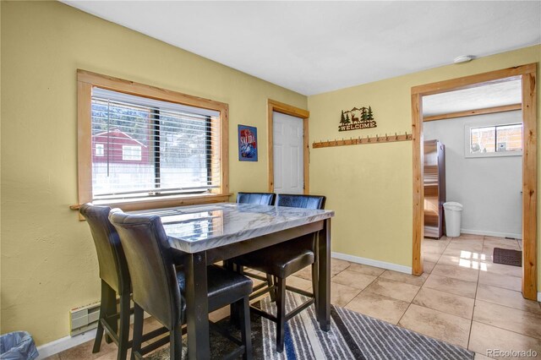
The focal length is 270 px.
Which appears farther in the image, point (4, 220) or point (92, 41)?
point (92, 41)

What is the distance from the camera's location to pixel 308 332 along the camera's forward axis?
2.06 m

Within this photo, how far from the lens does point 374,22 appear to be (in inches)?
85.6

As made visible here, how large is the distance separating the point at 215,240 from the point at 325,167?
3099 mm

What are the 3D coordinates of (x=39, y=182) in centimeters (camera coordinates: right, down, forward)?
(-153, 2, 180)

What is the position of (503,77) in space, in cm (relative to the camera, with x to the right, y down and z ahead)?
(234, -103, 274)

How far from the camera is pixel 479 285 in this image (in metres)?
2.95

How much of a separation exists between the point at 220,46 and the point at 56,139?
1.55m

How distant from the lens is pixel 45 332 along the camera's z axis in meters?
1.83

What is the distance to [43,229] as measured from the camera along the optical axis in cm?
182

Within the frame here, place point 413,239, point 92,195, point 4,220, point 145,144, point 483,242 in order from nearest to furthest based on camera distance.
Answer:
1. point 4,220
2. point 92,195
3. point 145,144
4. point 413,239
5. point 483,242

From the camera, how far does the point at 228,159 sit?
301 centimetres

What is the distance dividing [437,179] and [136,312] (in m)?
5.00

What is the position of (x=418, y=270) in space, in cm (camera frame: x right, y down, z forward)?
(177, 108, 325)

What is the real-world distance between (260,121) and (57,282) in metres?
2.51

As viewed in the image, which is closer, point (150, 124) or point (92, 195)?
point (92, 195)

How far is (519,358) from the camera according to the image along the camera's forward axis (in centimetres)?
178

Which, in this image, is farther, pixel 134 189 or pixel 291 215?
pixel 134 189

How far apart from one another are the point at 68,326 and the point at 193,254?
4.92 feet

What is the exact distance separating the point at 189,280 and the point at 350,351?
1308mm

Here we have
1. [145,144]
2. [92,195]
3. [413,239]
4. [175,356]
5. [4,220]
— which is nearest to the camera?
[175,356]

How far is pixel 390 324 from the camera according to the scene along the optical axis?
85.4 inches

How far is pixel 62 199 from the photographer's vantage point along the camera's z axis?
1.89m
